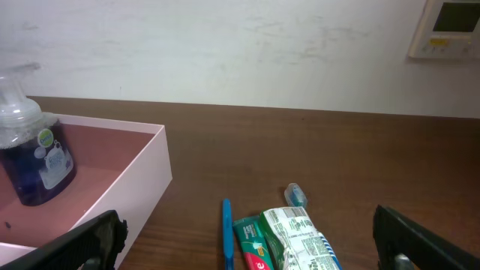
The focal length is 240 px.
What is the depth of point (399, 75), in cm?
55.4
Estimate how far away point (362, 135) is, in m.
0.507
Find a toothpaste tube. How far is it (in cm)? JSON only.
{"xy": [249, 235], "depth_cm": 27.2}
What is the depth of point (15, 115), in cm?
27.7
